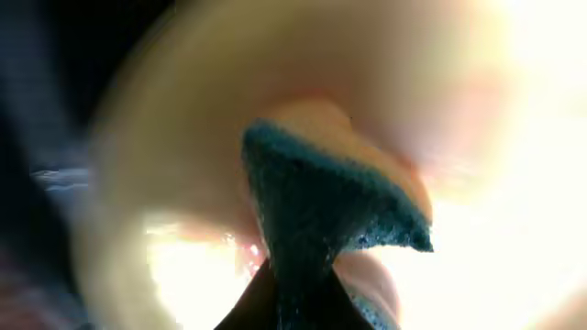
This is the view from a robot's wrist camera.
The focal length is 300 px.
The depth at the teal sponge at (321, 201) is 3 inches.
The depth at pixel (59, 55) is 3 inches.
The depth at pixel (73, 84) is 3 inches.
The depth at pixel (523, 104) is 4 inches.
The depth at pixel (521, 175) is 4 inches.
The depth at pixel (295, 35) is 3 inches.
The estimated depth of pixel (317, 187) from the camera is 3 inches.
